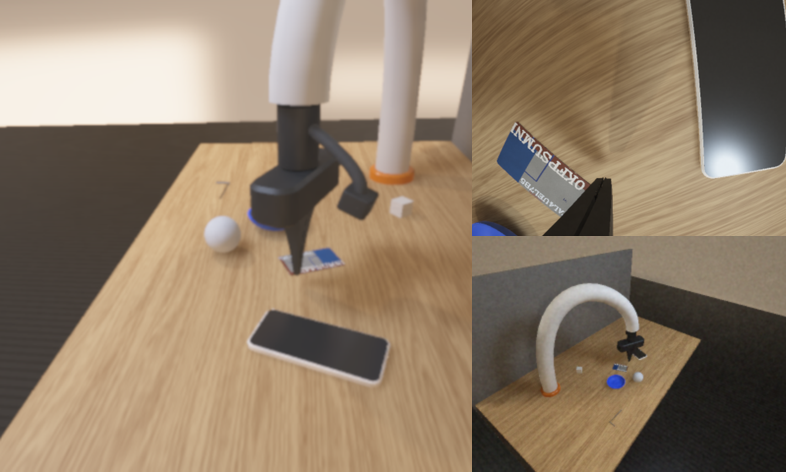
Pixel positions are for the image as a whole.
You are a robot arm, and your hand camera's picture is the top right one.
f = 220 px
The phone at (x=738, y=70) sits 13 cm from the camera.
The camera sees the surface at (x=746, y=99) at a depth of 13 cm.
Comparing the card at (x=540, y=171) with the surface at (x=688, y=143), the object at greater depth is the card at (x=540, y=171).
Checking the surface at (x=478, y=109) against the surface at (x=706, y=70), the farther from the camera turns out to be the surface at (x=478, y=109).
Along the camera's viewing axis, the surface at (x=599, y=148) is 16 cm out.
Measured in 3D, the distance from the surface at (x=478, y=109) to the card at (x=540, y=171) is 8 cm.
